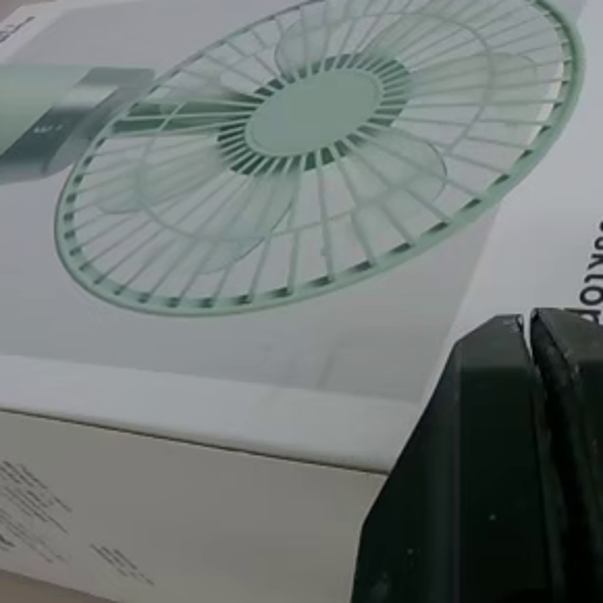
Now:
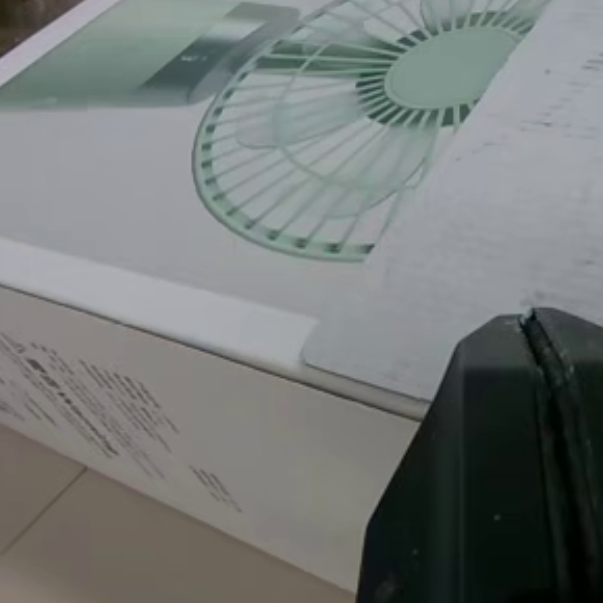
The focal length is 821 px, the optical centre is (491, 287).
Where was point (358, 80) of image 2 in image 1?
[219, 133]
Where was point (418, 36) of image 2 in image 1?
[275, 85]
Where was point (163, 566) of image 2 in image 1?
out of view
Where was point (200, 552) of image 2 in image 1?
out of view
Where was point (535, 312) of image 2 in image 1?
on the gripper
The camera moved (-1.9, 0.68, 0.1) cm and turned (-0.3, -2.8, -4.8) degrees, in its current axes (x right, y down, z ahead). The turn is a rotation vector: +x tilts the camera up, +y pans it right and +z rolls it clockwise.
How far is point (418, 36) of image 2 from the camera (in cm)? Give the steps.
In image 1: (275, 85)
Lens distortion: small
With the camera's turn undone = (275, 85) rotated by (0.3, 2.8, 4.8) degrees = (335, 67)
Shift in x = 335 − 418 = -83 px
Pixels from centre = 335 − 491 = -156 px
Depth = (focal length × move right − pixels from centre × move ahead) / shift = (821 × (-1.9) − (-156) × 0.1) / (-83) = (-1559.9 − (-15.6)) / (-83) = -1544.3 / (-83) = 18.6 cm
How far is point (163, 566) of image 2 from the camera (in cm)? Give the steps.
In image 1: out of view, so can't triangulate
Depth ≈ 19.1 cm
